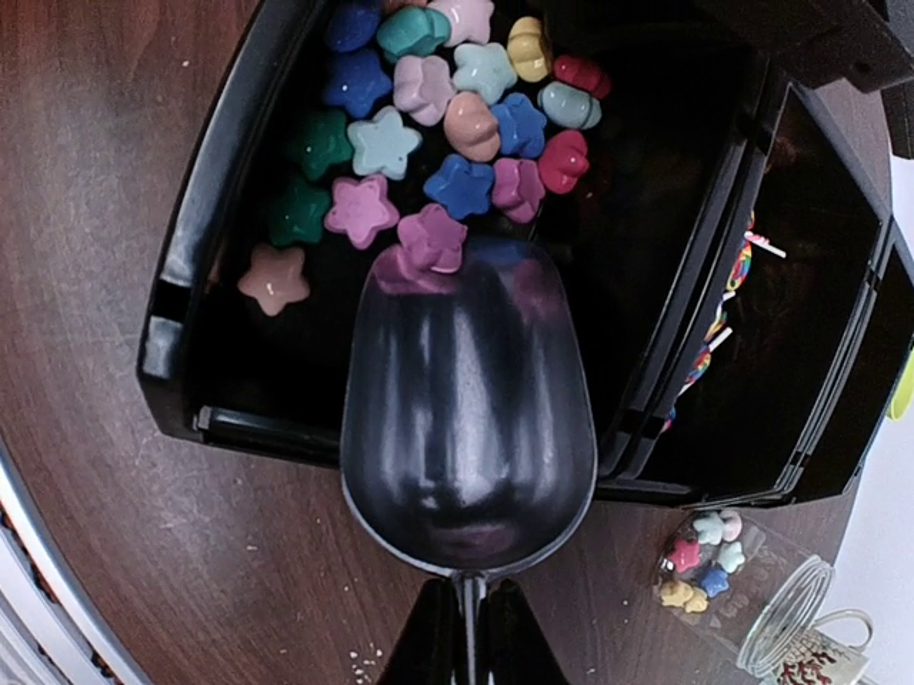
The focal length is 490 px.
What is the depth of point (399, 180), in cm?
14.1
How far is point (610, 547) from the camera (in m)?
0.256
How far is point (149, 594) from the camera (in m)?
0.155
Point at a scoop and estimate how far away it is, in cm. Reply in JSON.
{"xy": [467, 453], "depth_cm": 10.3}
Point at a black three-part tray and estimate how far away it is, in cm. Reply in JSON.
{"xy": [709, 139], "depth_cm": 11.2}
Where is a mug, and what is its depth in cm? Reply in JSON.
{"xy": [817, 660], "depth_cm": 33.1}
